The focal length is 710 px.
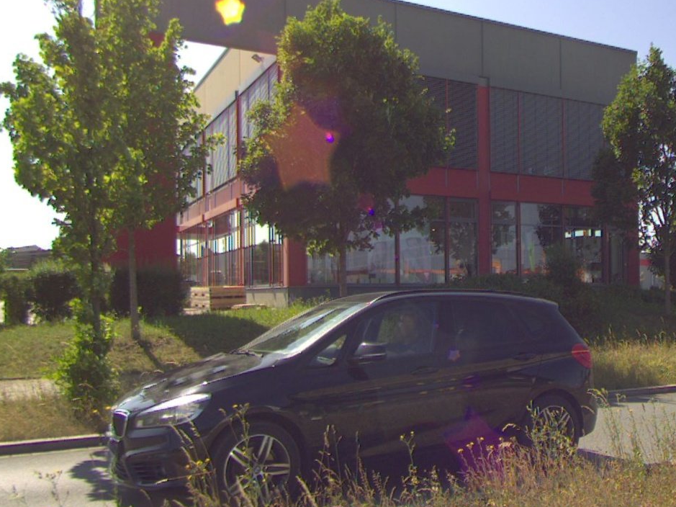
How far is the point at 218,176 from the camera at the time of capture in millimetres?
33958

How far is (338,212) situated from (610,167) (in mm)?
11792

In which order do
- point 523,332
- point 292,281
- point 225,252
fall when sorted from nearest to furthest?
point 523,332 < point 292,281 < point 225,252

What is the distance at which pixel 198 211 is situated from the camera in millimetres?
37508

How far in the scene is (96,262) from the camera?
31.0ft

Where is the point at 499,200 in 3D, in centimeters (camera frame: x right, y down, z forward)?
(779, -244, 3354)

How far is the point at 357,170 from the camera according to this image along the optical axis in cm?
1748

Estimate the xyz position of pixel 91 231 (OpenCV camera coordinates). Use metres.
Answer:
(-3.03, -0.25, 9.20)

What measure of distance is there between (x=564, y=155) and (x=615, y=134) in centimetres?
722

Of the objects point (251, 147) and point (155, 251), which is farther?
point (155, 251)

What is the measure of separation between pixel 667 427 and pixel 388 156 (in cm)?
1001

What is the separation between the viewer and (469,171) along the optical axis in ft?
94.0

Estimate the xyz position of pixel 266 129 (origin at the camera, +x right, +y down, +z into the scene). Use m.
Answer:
(-1.70, -2.89, 17.74)

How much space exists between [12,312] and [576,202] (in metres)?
22.4

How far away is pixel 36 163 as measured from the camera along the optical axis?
30.2ft

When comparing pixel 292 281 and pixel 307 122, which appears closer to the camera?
pixel 307 122

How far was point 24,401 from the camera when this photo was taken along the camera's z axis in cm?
953

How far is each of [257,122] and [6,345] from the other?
23.4 feet

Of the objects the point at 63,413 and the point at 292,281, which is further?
the point at 292,281

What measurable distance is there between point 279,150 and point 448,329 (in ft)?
36.0

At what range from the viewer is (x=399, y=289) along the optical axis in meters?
27.0

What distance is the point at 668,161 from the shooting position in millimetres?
22733

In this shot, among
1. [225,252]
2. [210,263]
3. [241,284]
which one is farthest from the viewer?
[210,263]
